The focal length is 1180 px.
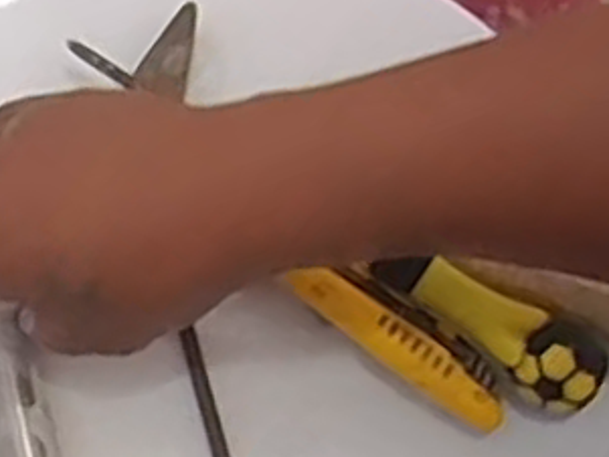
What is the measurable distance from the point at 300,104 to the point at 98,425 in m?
0.16

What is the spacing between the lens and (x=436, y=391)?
457 millimetres

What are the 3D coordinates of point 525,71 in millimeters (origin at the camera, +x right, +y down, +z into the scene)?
(64, -46, 352)

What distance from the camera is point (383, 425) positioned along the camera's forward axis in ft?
1.54

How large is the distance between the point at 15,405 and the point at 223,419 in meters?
0.08

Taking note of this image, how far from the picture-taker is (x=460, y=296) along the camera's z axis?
1.523 ft

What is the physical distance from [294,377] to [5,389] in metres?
0.11

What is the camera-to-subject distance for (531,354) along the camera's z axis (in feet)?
1.49

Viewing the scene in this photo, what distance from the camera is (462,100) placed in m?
0.36

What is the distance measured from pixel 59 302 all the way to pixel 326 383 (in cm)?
13.6

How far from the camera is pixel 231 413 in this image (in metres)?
0.46

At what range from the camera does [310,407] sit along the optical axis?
46.8 cm

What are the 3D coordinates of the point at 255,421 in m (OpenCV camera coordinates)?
(-0.019, 0.075, 0.460)

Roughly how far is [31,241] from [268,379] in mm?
140

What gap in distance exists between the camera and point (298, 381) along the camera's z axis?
0.47 meters

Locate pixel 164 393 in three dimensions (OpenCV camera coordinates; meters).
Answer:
(-0.054, 0.064, 0.459)

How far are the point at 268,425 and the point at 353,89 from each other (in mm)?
152

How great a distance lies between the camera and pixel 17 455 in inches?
16.65
